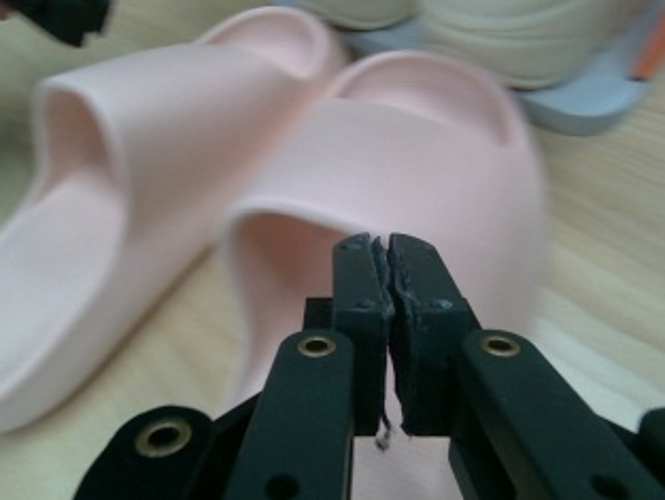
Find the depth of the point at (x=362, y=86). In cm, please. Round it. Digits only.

21

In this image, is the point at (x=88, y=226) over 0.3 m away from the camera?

No

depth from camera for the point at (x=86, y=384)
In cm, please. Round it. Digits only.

21

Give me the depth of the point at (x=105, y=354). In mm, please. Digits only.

209

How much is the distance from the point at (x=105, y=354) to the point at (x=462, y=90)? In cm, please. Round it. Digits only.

20

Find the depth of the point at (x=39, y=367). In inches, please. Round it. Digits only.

8

